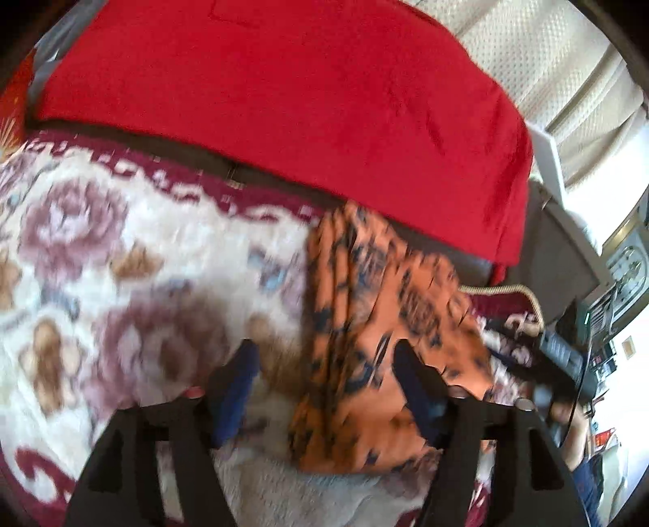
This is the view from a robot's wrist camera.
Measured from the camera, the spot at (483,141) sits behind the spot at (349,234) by 18 centimeters.
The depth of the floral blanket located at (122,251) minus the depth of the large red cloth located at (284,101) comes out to -14 centimeters.
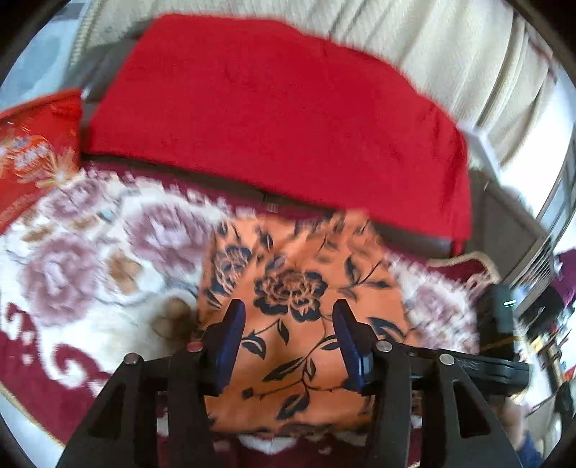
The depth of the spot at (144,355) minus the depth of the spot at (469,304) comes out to -33 centimeters.
